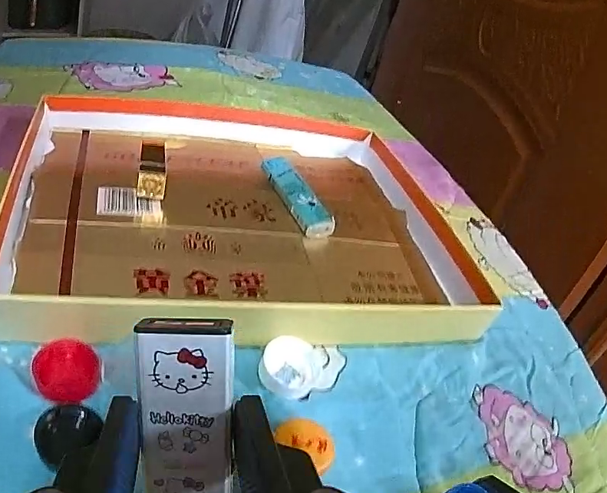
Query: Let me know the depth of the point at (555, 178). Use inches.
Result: 26.3 inches.
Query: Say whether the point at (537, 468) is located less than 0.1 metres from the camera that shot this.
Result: No.
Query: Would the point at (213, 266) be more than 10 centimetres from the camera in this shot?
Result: Yes.
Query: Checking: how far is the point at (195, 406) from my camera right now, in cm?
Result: 11.1 centimetres.
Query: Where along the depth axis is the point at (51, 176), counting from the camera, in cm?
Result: 28.8 centimetres.
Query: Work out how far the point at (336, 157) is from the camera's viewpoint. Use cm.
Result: 43.8 centimetres.
